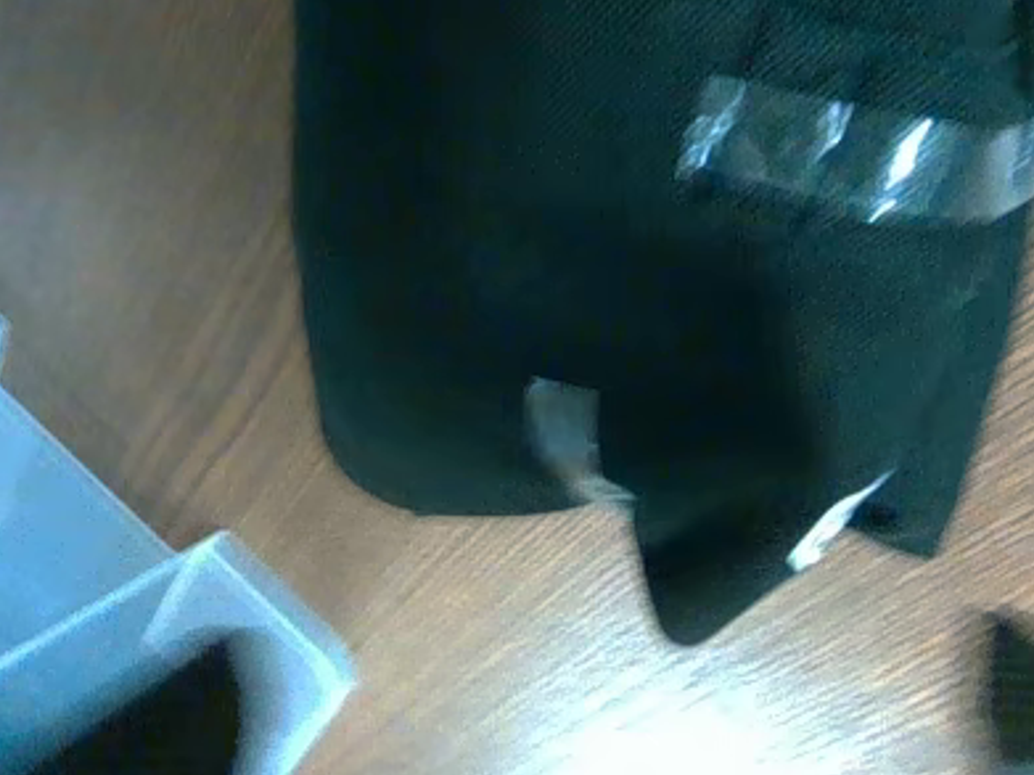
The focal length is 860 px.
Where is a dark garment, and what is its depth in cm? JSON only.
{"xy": [540, 67], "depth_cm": 16.6}
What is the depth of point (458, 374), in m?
0.204
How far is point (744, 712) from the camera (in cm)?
22.6
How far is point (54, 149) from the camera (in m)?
0.251
